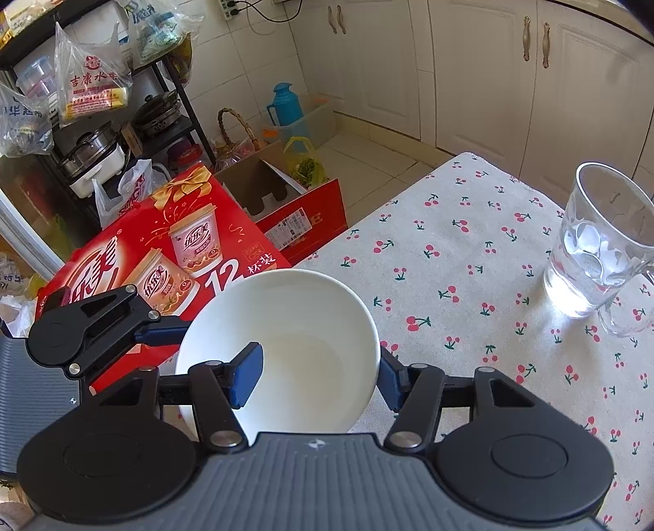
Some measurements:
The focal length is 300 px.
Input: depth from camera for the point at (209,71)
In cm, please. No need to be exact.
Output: Close to 114 centimeters.
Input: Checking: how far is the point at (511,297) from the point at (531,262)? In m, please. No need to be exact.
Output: Just about 0.05 meters.
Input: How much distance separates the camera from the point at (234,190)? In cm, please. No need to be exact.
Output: It's 85 centimeters away.
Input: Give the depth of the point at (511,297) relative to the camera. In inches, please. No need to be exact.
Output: It's 8 inches away.
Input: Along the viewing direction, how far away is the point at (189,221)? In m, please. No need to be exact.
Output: Roughly 0.38 meters from the viewpoint.
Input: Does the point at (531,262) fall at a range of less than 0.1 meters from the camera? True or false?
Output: false
